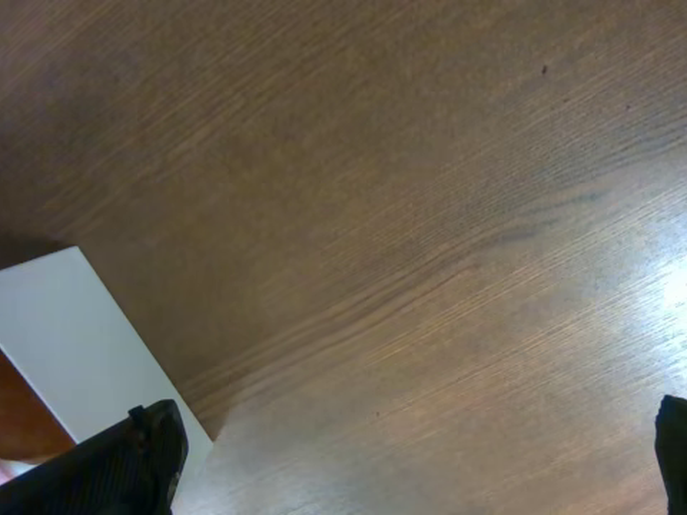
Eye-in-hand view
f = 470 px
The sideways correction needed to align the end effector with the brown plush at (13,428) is 262 millimetres to the left.
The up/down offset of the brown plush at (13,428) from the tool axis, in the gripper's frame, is 159 millimetres down.
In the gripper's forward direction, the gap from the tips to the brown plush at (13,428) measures 156 millimetres.
